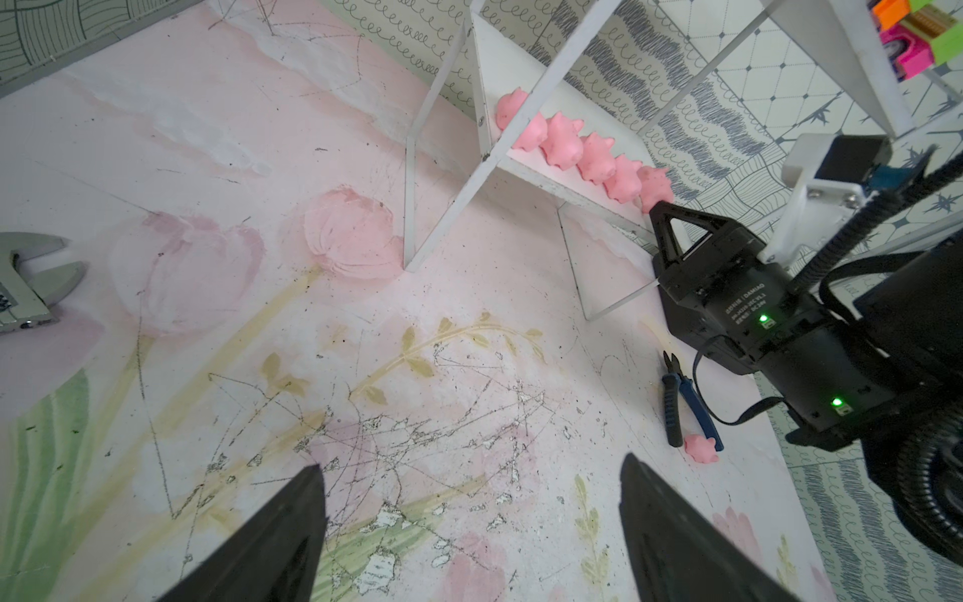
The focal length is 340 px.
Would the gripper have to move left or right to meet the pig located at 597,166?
right
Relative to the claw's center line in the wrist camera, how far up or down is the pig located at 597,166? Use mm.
48 up
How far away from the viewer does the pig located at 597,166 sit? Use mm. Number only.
293
